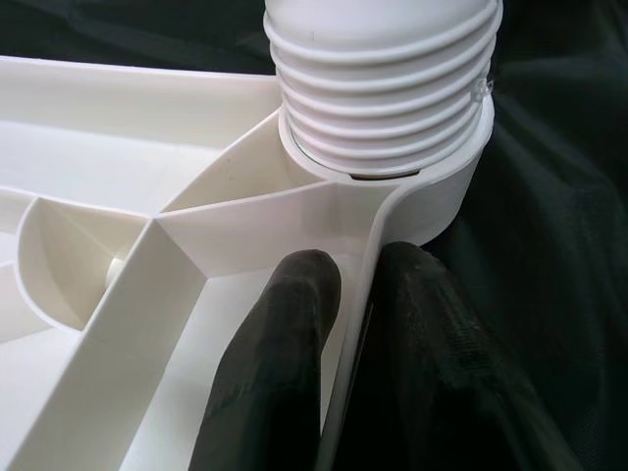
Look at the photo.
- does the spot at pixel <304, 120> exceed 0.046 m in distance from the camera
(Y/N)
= Y
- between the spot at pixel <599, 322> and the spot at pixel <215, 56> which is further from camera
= spot at pixel <215, 56>
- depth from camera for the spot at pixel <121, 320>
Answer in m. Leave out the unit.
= 0.113
